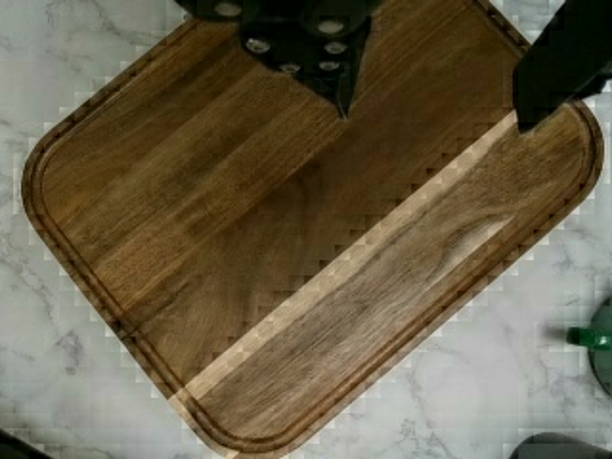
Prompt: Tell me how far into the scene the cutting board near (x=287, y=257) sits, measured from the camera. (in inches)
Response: 17.9 inches.

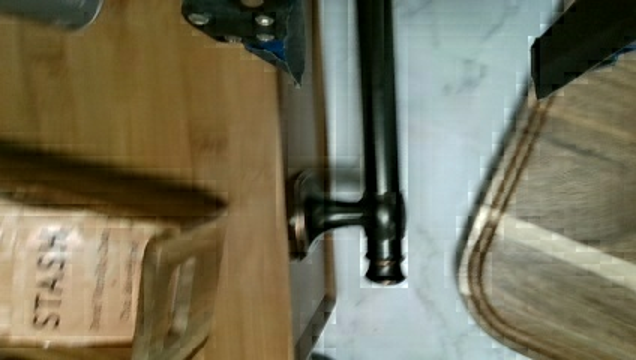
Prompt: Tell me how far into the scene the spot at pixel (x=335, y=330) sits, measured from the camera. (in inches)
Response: 14.5 inches.

